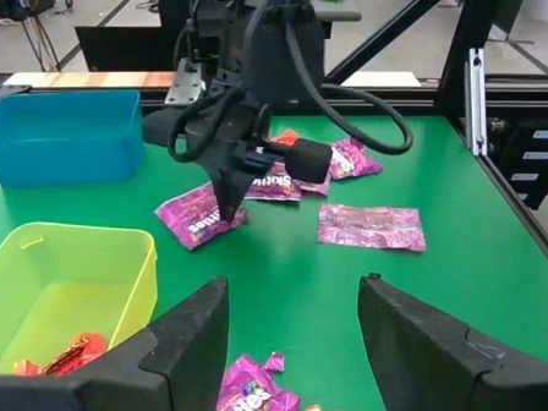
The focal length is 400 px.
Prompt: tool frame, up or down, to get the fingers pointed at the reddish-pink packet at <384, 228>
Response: down

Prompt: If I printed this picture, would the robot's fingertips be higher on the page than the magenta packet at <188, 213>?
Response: no

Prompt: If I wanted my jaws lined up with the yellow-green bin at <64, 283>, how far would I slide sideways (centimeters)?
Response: 19 centimeters left

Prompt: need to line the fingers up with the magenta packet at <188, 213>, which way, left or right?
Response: left

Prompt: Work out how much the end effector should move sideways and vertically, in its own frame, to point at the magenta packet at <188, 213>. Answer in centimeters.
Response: 9 centimeters left, then 8 centimeters down

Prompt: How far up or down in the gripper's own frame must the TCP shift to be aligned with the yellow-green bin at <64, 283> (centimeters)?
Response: 12 centimeters down

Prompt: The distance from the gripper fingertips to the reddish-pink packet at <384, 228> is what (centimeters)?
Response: about 34 centimeters

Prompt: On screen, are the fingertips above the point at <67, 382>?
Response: yes

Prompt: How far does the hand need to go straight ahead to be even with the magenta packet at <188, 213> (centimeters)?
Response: about 32 centimeters

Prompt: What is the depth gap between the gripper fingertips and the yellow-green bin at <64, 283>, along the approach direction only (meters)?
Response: about 0.23 meters

